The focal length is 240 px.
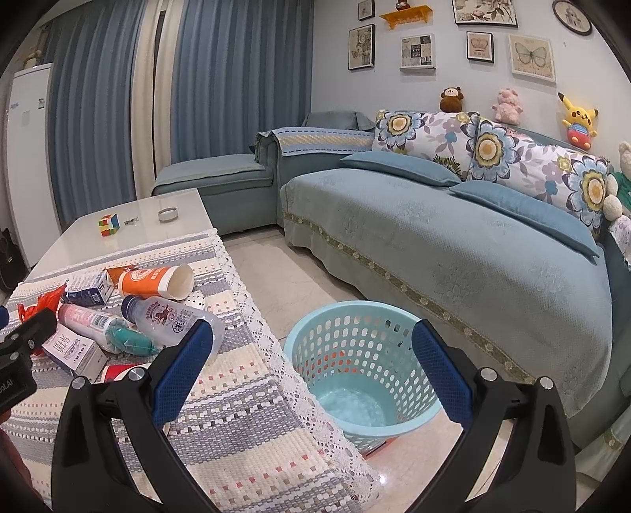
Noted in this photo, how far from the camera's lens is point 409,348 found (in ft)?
1.360

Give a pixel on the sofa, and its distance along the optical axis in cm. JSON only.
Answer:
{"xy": [454, 253], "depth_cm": 53.5}

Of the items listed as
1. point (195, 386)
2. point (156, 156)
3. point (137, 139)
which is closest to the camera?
point (195, 386)

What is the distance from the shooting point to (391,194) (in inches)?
31.44

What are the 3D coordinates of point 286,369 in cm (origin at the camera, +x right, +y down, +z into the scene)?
(-3.1, 12.1, 24.1)

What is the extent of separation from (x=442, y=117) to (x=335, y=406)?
4.306 feet

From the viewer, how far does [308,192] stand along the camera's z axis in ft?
3.439

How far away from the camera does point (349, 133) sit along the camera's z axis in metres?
1.346

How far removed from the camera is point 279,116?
2.150m

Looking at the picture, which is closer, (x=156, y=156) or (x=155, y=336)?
(x=155, y=336)

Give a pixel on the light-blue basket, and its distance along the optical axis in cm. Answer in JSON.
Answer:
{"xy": [394, 320], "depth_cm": 43.2}

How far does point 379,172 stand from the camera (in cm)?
110.5

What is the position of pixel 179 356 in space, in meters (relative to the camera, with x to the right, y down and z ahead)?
(-0.050, 0.037, 0.074)

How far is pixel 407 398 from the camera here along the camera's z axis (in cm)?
38.8

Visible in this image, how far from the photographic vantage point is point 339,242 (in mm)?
945

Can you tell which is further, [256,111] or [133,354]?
[256,111]

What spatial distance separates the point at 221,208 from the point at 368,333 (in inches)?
43.93

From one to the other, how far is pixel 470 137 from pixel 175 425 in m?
1.348

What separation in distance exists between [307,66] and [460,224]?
2465 millimetres
